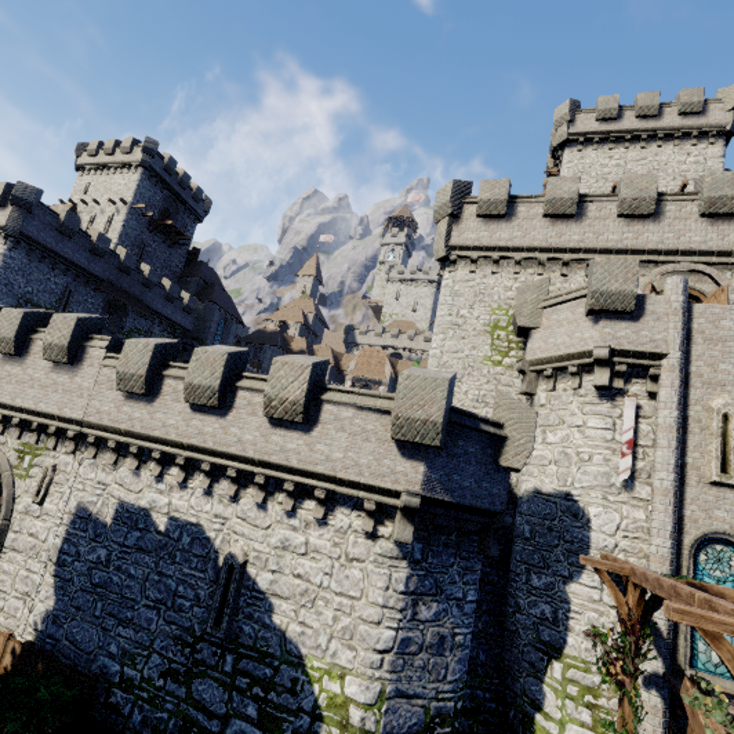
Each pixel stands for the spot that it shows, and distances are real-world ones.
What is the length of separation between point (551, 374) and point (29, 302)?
36.0 m

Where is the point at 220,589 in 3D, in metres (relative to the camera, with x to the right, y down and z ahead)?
(-4.34, 6.57, 12.63)

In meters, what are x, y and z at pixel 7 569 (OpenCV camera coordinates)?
(-12.82, 7.22, 14.93)

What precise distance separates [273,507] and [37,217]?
3224cm

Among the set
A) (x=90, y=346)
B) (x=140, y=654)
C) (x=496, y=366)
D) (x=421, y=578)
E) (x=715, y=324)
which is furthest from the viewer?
(x=496, y=366)

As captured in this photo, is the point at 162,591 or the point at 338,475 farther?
the point at 162,591

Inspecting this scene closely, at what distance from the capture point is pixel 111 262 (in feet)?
124

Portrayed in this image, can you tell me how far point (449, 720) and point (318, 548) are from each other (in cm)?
573

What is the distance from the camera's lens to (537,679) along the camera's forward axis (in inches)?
560

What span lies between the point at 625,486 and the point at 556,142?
105ft

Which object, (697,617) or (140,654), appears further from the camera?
(140,654)

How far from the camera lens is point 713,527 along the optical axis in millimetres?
13487

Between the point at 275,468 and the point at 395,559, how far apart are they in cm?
427

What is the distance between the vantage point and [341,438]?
1265cm

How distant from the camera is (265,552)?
12744 millimetres

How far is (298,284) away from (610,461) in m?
69.1

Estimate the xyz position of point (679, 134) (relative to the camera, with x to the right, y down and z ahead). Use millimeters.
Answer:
(21502, -16004, 32056)

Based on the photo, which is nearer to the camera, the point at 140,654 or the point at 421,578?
the point at 421,578

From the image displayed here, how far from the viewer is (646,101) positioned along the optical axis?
32.7 metres

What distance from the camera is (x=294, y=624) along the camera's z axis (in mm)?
11936

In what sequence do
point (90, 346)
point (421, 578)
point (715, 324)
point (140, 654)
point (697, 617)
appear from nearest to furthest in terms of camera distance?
point (697, 617) → point (421, 578) → point (140, 654) → point (715, 324) → point (90, 346)

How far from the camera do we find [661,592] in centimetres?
874

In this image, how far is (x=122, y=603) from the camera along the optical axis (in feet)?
44.1
